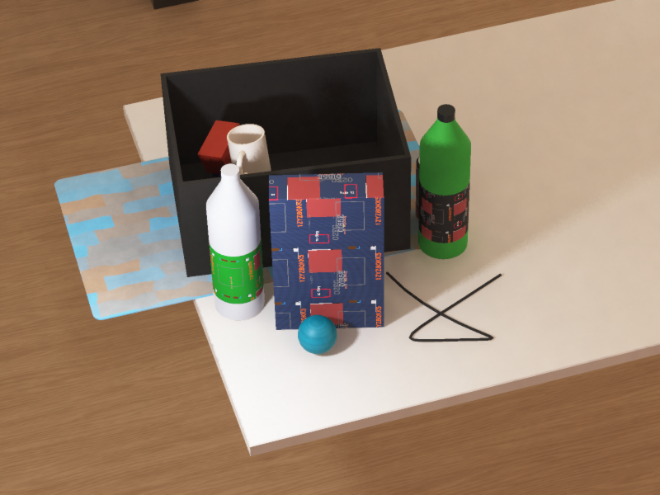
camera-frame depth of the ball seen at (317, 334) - 3.53m
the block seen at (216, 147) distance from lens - 3.70m
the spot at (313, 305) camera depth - 3.57m
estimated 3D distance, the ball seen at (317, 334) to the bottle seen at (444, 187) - 0.34m
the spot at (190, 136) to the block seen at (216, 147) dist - 0.18m
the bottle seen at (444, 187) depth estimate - 3.61m
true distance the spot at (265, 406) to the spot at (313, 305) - 0.20m
